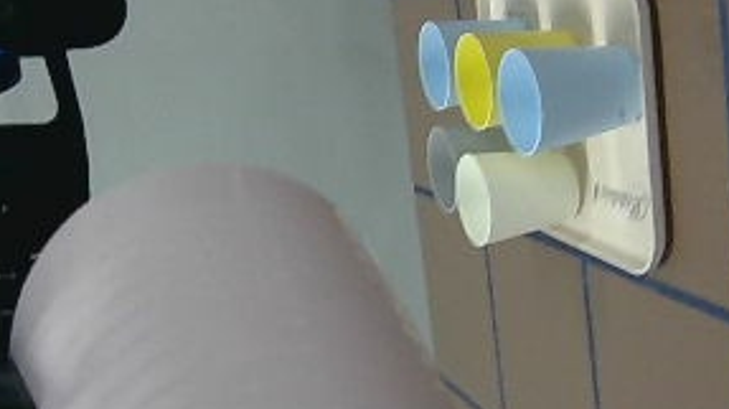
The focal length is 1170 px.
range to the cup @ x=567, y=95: 81.7 cm
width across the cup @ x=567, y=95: 6.6 cm
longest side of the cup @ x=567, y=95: 10.0 cm
